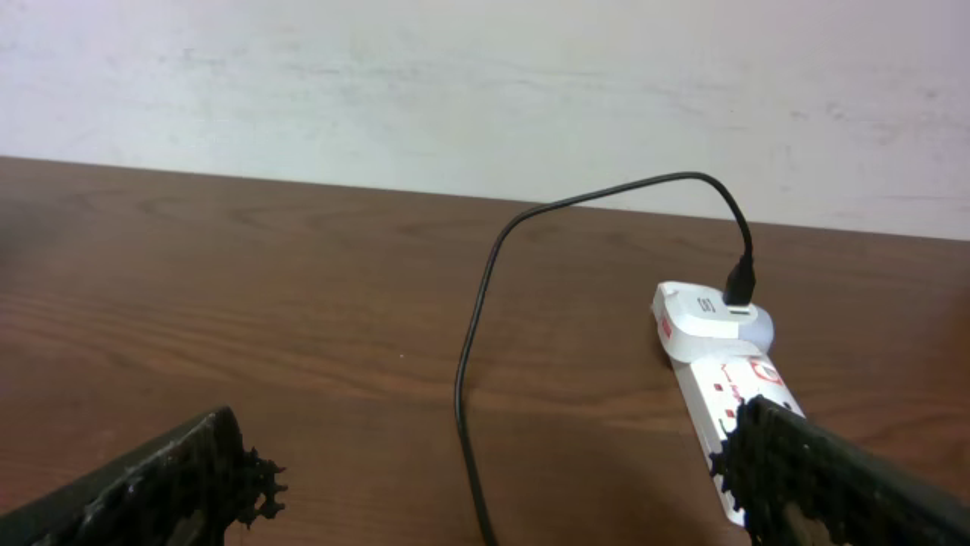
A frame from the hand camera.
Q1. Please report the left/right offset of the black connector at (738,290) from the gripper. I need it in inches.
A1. Right by 6.8 inches

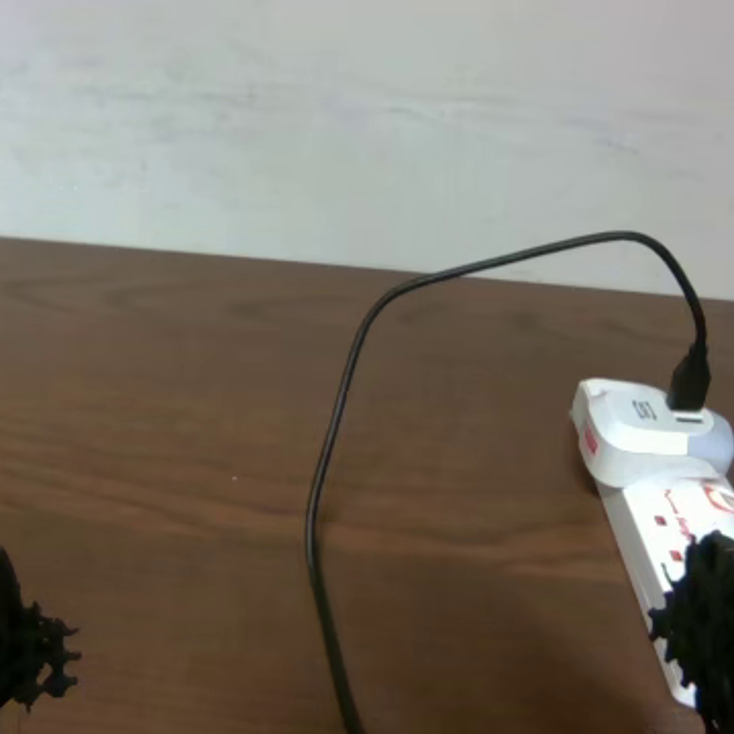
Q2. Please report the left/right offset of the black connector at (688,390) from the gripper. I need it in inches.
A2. Right by 6.8 inches

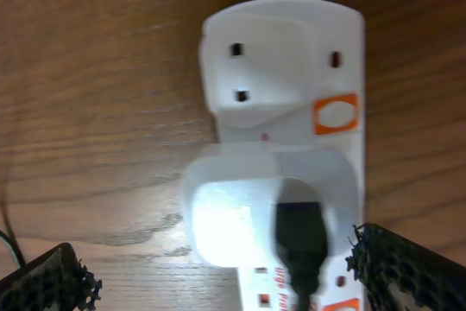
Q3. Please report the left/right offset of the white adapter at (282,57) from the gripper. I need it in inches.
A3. Right by 1.2 inches

